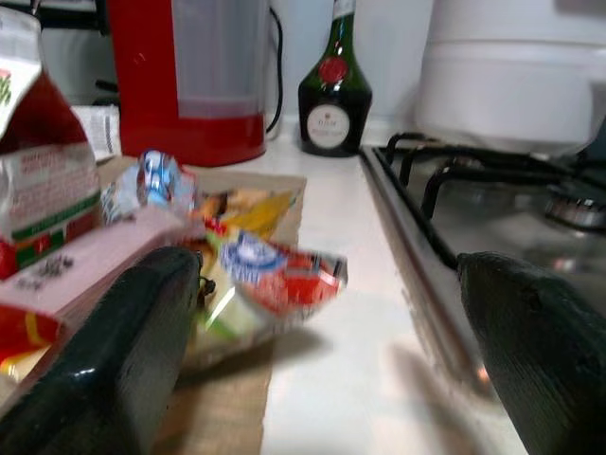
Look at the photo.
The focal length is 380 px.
| depth at the point at (113,25) | 38 cm |
| the point at (250,284) depth (from camera) | 11 cm |
| depth at the point at (287,442) | 11 cm |
| the point at (357,409) or the point at (17,339) in front | the point at (17,339) |
| dist the point at (250,284) to the point at (113,25) | 38 cm |
| depth to the point at (60,261) | 10 cm |
| the point at (534,363) camera range | 7 cm |
| real distance the point at (357,409) to the point at (534,363) | 7 cm |
